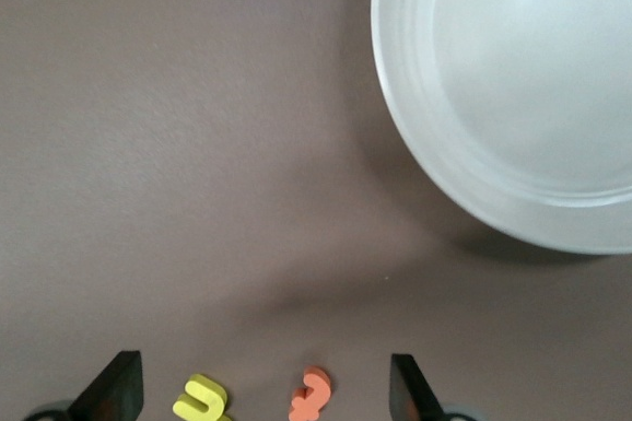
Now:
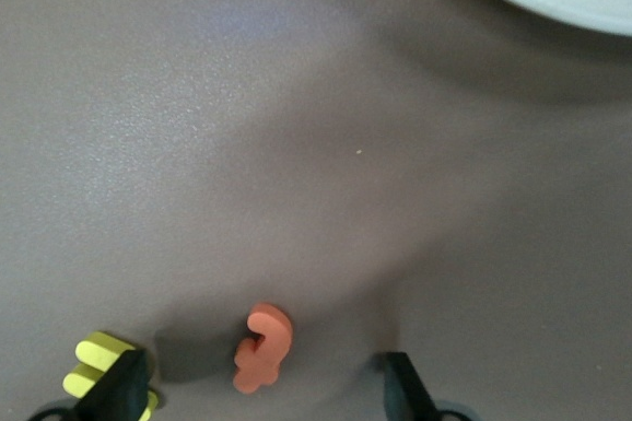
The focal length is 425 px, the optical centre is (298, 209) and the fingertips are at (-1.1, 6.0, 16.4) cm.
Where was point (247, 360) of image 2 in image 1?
[300, 403]
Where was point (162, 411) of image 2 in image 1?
out of view
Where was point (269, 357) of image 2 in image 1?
[315, 402]
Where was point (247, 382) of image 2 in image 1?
[298, 417]
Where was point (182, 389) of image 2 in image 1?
[250, 418]
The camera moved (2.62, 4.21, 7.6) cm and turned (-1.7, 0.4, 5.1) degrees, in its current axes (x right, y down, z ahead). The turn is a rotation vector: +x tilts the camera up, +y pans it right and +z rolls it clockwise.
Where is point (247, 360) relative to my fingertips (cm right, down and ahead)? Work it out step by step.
In image 1: (300, 403)
Lens distortion: small
Without the rotation = (300, 403) rotated by (1.7, -0.4, -5.1) degrees = (313, 387)
Disparity in x = 313 - 247 = 66 px
Pixels from centre = 313 - 298 = 15 px
Depth = (focal length · move right - pixels from centre · move ahead) / disparity = (425 · 2.62 - 15 · 7.6) / 66 = (1113.5 - 114) / 66 = 999.5 / 66 = 15.1 cm
Right of the camera = (x - centre x) · depth / focal length = (247 - 298) · 15.1 / 425 = -1.8 cm
Down from the camera = (y - centre y) · depth / focal length = (360 - 209) · 15.1 / 425 = 5.4 cm
Offset = (right, down, depth) - fingertips = (-1.8, 5.4, 15.1) - (-1.1, 6.0, 16.4) = (-0.7, -0.6, -1.3) cm
Between the fingers? yes
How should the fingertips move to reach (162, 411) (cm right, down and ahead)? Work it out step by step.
In image 1: out of view, so can't triangulate
Depth ≈ 16.0 cm
Right of the camera = (x - centre x) · depth / focal length = (162 - 298) · 16.0 / 425 = -5.1 cm
Down from the camera = (y - centre y) · depth / focal length = (411 - 209) · 16.0 / 425 = 7.6 cm
Offset = (right, down, depth) - fingertips = (-5.1, 7.6, 16.0) - (-1.1, 6.0, 16.4) = (-4.0, 1.6, -0.4) cm
Between the fingers? maybe
